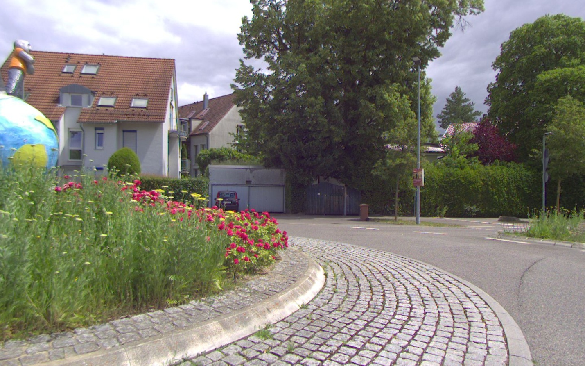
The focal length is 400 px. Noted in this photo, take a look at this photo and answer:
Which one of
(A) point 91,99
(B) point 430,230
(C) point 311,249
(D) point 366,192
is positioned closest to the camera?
(C) point 311,249

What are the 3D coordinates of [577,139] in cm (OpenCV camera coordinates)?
(1720, -250, 2443)

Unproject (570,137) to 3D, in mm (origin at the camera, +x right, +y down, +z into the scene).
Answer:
(16881, -2684, 24651)

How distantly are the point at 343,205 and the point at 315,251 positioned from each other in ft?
59.1

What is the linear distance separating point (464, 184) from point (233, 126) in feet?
97.1

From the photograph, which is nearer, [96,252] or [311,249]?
[96,252]

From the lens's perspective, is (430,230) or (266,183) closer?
(430,230)

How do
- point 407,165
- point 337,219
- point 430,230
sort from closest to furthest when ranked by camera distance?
point 430,230
point 337,219
point 407,165

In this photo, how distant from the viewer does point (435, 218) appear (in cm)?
2386

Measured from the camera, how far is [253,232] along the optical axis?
7.21 m

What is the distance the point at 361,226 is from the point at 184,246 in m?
13.4

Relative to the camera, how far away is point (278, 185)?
103ft

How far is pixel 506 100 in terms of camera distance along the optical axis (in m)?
33.3

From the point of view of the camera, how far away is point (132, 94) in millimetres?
30336

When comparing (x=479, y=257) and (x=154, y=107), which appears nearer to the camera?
(x=479, y=257)

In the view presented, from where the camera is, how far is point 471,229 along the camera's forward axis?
16283 millimetres

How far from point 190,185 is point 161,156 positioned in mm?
6476

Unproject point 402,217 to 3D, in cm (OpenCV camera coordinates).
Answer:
(641, 193, 2350)

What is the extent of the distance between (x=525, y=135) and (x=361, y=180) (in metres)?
15.0

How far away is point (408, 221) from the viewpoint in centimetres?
2061

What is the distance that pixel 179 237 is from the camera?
4334 mm

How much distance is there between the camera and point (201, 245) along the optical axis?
4649 millimetres

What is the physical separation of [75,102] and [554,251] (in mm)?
31427
